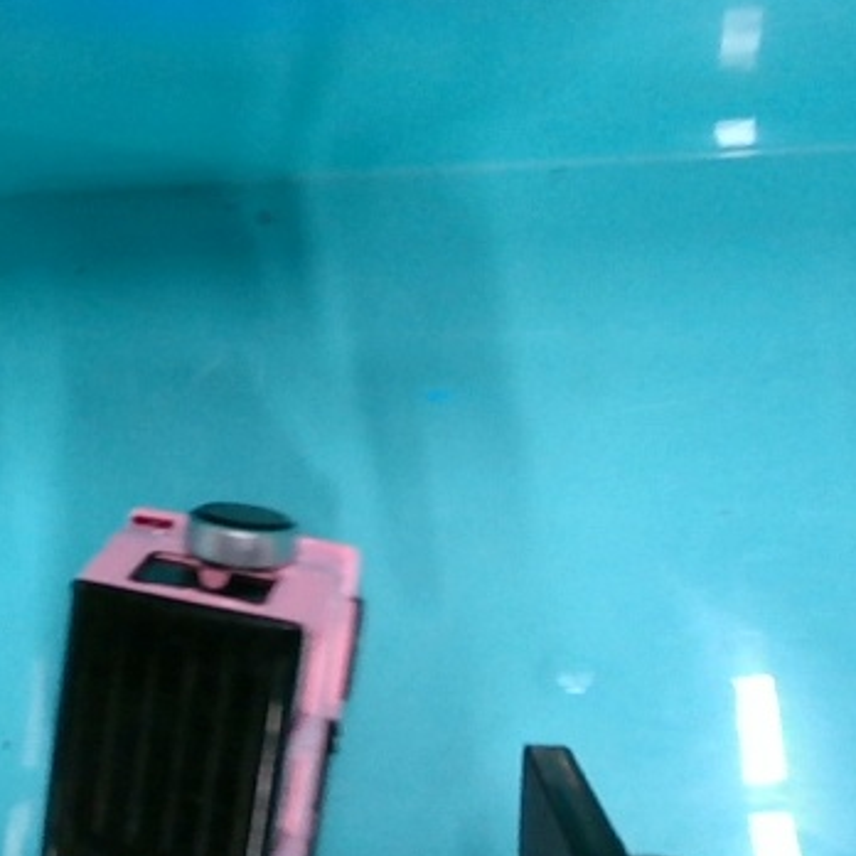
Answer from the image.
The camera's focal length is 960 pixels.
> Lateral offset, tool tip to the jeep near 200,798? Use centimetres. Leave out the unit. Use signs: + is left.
0.7
